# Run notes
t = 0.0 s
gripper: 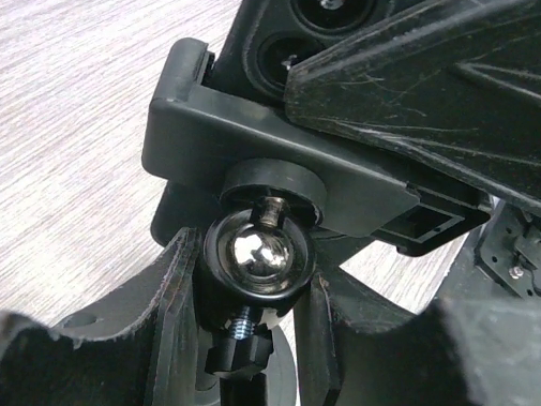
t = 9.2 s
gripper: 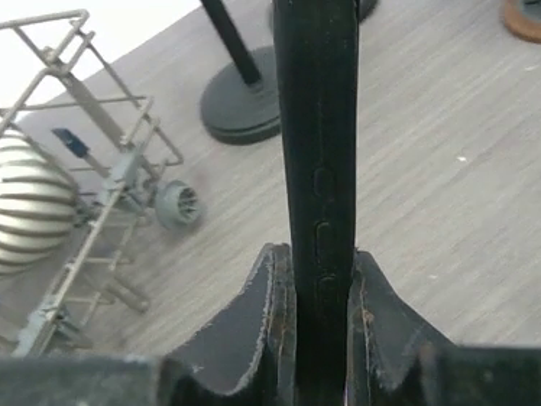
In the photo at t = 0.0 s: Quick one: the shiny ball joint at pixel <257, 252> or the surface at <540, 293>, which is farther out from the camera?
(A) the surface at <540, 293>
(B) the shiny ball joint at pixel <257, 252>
A
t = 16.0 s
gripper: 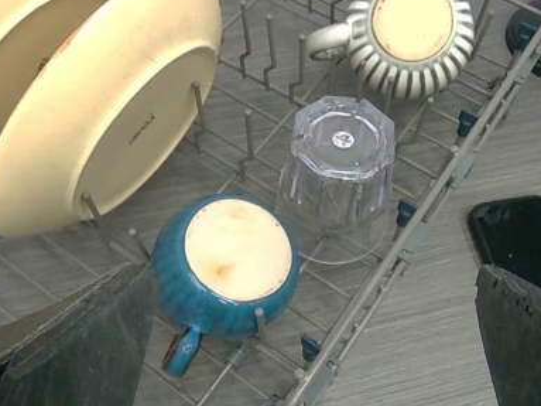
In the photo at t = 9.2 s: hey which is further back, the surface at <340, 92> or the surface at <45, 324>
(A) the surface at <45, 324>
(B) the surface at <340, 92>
A
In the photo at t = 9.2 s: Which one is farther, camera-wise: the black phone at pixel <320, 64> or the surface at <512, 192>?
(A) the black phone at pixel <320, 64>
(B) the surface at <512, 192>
B
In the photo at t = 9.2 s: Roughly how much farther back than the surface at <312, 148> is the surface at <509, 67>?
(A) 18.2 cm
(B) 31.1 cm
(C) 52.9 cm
B
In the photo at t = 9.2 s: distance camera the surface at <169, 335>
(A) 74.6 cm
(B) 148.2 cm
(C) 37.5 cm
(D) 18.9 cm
C
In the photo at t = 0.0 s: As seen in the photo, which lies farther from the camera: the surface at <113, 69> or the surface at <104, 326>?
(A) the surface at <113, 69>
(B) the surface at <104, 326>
A
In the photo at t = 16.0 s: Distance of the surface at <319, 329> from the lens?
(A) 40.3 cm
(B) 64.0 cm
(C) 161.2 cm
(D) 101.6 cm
A
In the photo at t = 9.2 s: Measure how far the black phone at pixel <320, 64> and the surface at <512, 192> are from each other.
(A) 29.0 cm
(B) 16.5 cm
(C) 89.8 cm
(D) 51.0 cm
A
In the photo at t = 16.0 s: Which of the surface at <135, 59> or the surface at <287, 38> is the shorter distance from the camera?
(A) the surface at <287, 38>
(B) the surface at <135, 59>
B
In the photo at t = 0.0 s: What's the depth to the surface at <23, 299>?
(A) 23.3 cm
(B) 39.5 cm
A
